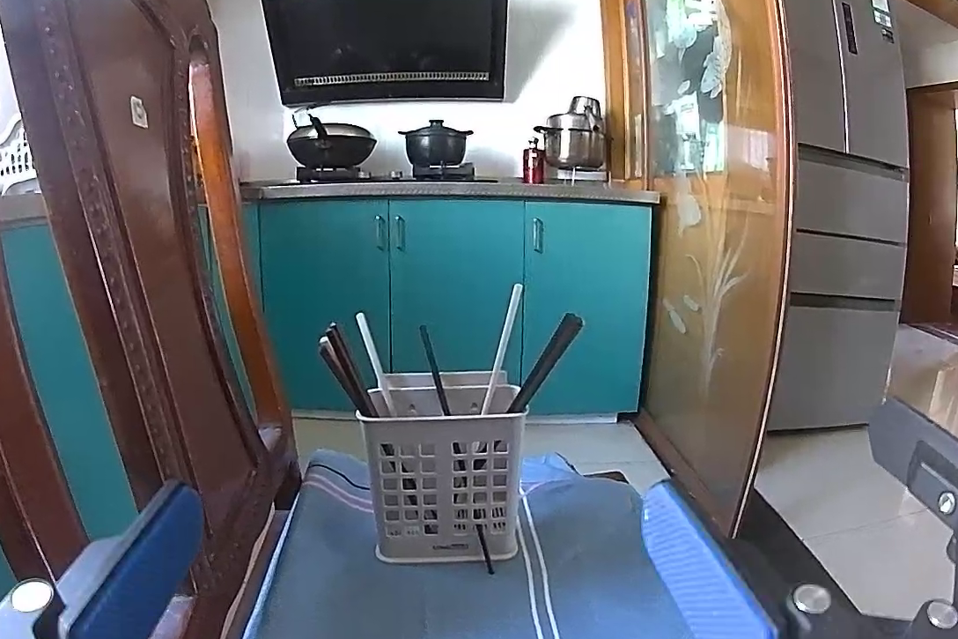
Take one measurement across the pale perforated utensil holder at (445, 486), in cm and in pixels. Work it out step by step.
Actual span ~ 13.3 cm
Edge pixels: (370, 469), (521, 465)
Span in the image = sqrt((521 - 370)**2 + (469 - 465)**2) = 151 px
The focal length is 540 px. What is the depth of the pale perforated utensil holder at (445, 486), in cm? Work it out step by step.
Depth = focal length * actual span / span in the image = 540 * 13.3 / 151 = 47.6 cm
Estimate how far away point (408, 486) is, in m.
0.47
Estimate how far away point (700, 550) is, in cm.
8.3
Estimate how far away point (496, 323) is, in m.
1.74
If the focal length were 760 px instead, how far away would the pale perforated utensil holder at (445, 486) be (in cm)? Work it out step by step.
Depth = focal length * actual span / span in the image = 760 * 13.3 / 151 = 66.9 cm
